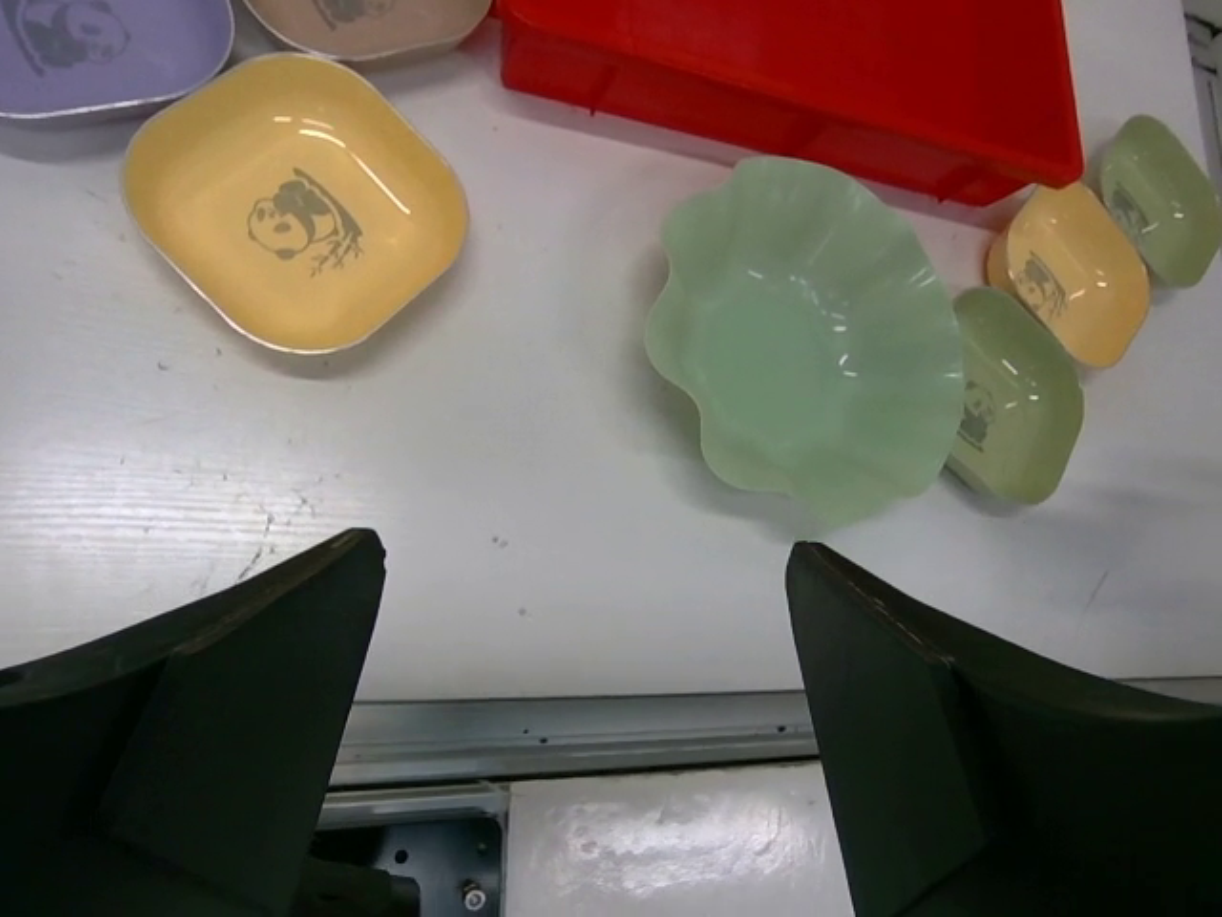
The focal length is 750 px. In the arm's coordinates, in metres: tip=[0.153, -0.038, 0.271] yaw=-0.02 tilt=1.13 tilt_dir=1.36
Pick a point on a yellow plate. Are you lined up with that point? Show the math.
Yellow plate: at (281, 186)
Spot straight below the gripper: (409, 594)
Error right in the picture ≈ -0.081 m
Error up in the picture ≈ 0.212 m
Picture right, in the arm's axes = (cos(yaw), sin(yaw)) = (cos(-0.02), sin(-0.02)) = (1.000, -0.020)
Picture up, in the arm's axes = (-sin(yaw), cos(yaw)) = (0.020, 1.000)
Move = error right × picture right + error up × picture up = -0.081 × (1.000, -0.020) + 0.212 × (0.020, 1.000) = (-0.077, 0.214) m
Target = tip + move = (0.153, -0.038) + (-0.077, 0.214) = (0.076, 0.176) m
Distance to move = √((-0.077)² + 0.214²) = 0.227 m
Lined up (within 0.02 m)? 0.227 ≥ 0.02, so no
